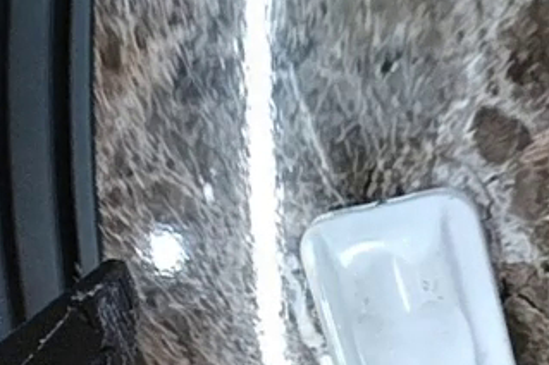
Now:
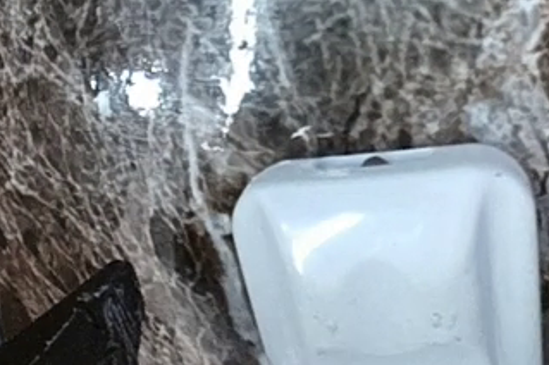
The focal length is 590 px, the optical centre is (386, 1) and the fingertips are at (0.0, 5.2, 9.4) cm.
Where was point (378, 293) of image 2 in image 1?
[391, 275]
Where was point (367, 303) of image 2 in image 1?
[385, 282]
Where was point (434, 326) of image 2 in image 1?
[425, 289]
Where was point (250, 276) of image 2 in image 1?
[313, 279]
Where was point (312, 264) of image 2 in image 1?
[349, 261]
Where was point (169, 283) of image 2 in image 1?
[255, 311]
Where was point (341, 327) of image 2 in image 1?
[371, 299]
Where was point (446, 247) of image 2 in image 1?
[426, 241]
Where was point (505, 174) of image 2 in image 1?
[454, 197]
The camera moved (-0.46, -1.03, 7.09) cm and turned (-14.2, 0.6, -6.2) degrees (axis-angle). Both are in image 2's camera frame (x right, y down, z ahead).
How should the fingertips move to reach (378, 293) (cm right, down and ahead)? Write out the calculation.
In image 1: (391, 275)
Lens distortion: large, but it has little effect on this depth
Corrected for the turn = (391, 275) rotated by (14.2, -0.6, 6.2) degrees = (365, 112)
Parallax in y = 112 - 293 = -181 px
Pixels from centre = 112 - 1 = 111 px
Depth = (focal length * move down - pixels from centre * move ahead) / parallax = (590 * (-1.03) - 111 * 7.09) / (-181) = (-607.7 - 786.99) / (-181) = -1394.69 / (-181) = 7.7 cm
Right of the camera ≈ -0.1 cm
Down from the camera ≈ 4.2 cm
Offset = (right, down, depth) - fingertips = (-0.1, 4.2, 7.7) - (0.0, 5.2, 9.4) = (-0.1, -1.0, -1.7) cm
Between the fingers? maybe
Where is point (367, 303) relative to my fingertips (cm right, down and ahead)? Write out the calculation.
In image 1: (385, 282)
Lens distortion: large, but it has little effect on this depth
Corrected for the turn = (385, 282) rotated by (14.2, -0.6, 6.2) degrees = (359, 117)
Parallax in y = 117 - 303 = -186 px
Pixels from centre = 117 - 1 = 116 px
Depth = (focal length * move down - pixels from centre * move ahead) / parallax = (590 * (-1.03) - 116 * 7.09) / (-186) = (-607.7 - 822.44) / (-186) = -1430.14 / (-186) = 7.7 cm
Right of the camera ≈ -0.3 cm
Down from the camera ≈ 4.3 cm
Offset = (right, down, depth) - fingertips = (-0.3, 4.3, 7.7) - (0.0, 5.2, 9.4) = (-0.3, -0.9, -1.7) cm
Between the fingers? maybe
